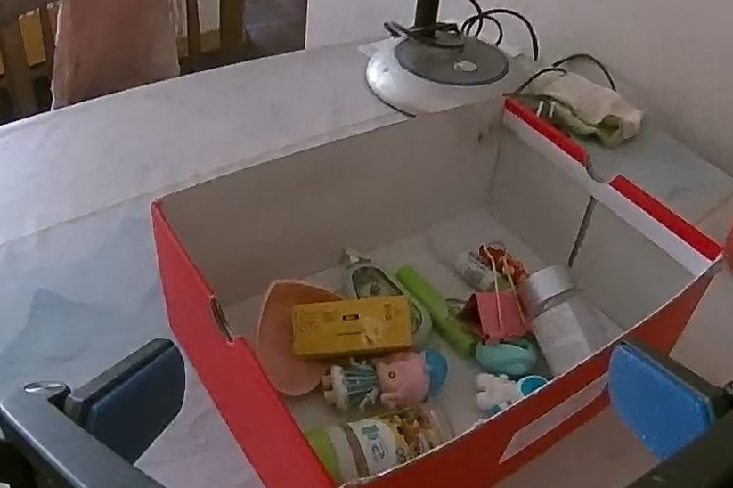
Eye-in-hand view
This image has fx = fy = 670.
the yellow pack @ (350, 328) maximum length	0.07 metres
the yellow pack @ (350, 328)_width	0.03 metres
measured depth of the yellow pack @ (350, 328)	0.38 metres
